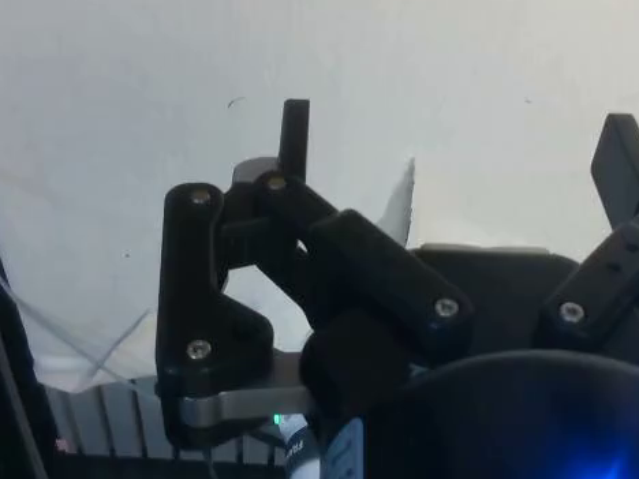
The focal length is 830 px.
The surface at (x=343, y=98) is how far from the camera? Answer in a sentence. I'd say 25.2 inches.
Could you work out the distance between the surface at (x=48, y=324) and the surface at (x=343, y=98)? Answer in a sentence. I'd say 16.6 inches.
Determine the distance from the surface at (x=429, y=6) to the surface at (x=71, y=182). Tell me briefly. Just about 13.4 inches.
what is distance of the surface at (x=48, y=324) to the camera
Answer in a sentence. I'd say 34.1 inches.
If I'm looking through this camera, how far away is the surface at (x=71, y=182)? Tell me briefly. Roughly 28.3 inches from the viewpoint.
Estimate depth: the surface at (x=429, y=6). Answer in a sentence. I'd say 22.9 inches.
